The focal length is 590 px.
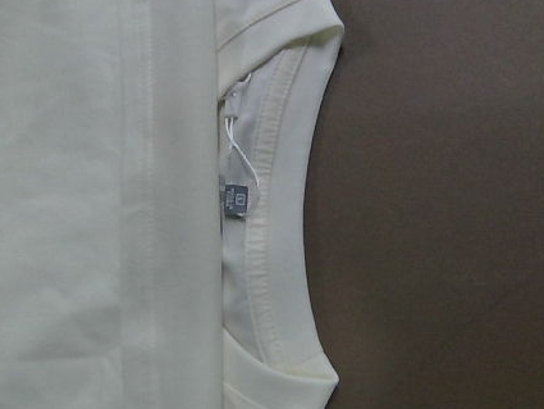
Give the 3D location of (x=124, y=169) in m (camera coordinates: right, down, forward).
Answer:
(-0.073, -0.017, 0.298)

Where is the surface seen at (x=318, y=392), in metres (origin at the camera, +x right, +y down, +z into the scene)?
(0.021, 0.084, 0.264)

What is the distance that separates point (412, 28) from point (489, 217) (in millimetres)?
92

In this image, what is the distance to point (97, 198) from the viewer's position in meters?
0.303

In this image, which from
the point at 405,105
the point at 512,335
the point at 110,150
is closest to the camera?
the point at 512,335

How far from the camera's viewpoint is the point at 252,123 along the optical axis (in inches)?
11.17

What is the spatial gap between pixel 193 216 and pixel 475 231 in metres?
0.129

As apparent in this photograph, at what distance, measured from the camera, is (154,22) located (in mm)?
299

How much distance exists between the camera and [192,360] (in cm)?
27.7

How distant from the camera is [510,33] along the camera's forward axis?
0.257 meters

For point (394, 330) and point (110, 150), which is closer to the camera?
point (394, 330)

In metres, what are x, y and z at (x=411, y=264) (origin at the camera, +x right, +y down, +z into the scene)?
(0.062, 0.027, 0.260)

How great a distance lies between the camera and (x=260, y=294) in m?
0.277

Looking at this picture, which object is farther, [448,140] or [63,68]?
[63,68]

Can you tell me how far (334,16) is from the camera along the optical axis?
0.901 ft

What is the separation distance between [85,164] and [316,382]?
6.26 inches

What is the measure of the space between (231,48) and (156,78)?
0.040 metres

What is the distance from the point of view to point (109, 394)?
291 millimetres

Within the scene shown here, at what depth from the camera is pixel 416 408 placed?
0.835 ft

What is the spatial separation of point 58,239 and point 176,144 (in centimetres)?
8.1

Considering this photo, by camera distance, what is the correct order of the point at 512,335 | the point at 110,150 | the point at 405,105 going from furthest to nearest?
the point at 110,150, the point at 405,105, the point at 512,335

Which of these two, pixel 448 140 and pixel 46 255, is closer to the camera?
pixel 448 140

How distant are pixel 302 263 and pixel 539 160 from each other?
0.369 ft
